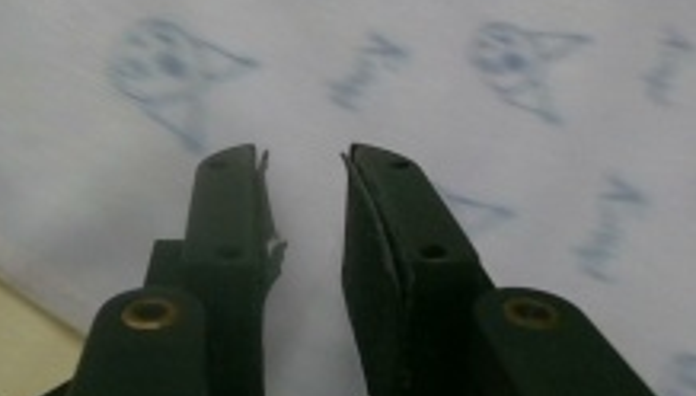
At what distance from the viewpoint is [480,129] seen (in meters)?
0.168

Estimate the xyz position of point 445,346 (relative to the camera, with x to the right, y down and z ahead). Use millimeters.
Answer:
(10, 16, 81)

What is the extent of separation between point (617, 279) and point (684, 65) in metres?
0.075

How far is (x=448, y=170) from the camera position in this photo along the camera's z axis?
0.157m

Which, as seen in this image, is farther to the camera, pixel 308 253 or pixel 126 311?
pixel 308 253

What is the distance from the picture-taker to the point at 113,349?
0.064 metres

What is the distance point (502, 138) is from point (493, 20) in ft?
0.114

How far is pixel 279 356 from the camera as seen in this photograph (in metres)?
0.105

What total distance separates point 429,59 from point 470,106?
15 mm

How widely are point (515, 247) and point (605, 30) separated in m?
0.078

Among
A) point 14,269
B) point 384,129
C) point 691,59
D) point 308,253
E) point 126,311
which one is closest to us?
point 126,311

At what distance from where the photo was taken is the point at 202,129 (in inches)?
5.01

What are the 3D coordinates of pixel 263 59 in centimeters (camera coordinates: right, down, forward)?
(-1.8, -3.0, 14.7)

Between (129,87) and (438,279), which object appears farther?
(129,87)

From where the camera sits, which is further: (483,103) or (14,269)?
(483,103)

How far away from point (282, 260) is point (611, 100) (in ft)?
0.356

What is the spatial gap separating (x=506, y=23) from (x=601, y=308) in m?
0.075

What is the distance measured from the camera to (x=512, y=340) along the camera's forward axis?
0.071m

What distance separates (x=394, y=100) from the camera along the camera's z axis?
16.1cm

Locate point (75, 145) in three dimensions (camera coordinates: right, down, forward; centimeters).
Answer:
(-4.4, -0.9, 10.7)

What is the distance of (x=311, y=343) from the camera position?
108 mm

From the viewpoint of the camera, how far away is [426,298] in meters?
0.079

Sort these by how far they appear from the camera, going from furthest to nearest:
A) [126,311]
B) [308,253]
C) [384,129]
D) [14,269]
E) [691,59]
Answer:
[691,59] → [384,129] → [308,253] → [14,269] → [126,311]
